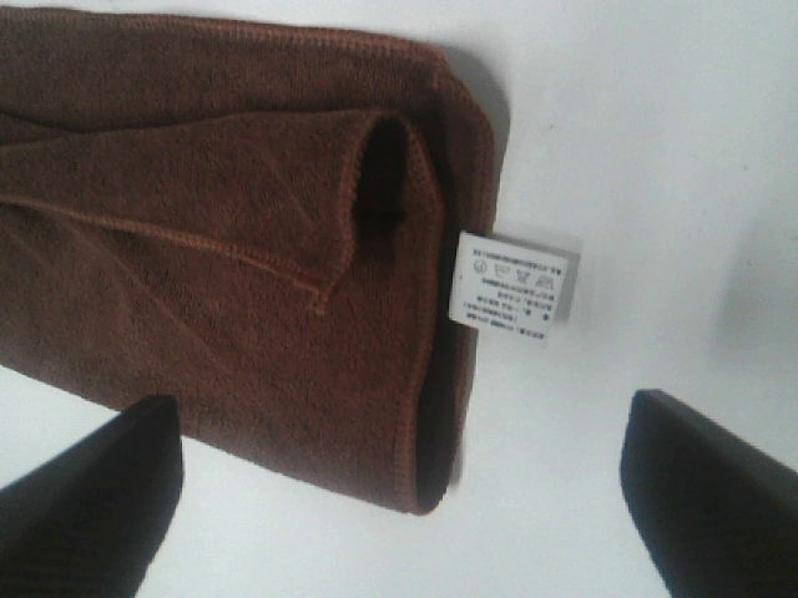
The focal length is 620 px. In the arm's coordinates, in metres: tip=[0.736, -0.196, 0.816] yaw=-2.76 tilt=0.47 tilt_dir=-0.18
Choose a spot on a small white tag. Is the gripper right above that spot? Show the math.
Small white tag: pixel (514, 290)
Spot straight below the gripper: (485, 360)
Error right in the image ≈ 0.009 m
Error up in the image ≈ 0.021 m
Image right, in the arm's axes = (cos(yaw), sin(yaw)) = (cos(-2.76), sin(-2.76)) = (-0.928, -0.372)
Image up, in the arm's axes = (-sin(yaw), cos(yaw)) = (0.372, -0.928)
Move = error right × image right + error up × image up = 0.009 × (-0.928, -0.372) + 0.021 × (0.372, -0.928) = (-0.001, -0.023) m
Target = tip + move = (0.736, -0.196) + (-0.001, -0.023) = (0.735, -0.219) m
Distance to move = √((-0.001)² + (-0.023)²) = 0.023 m
Lined up (within 0.02 m)? 0.023 ≥ 0.02, so no
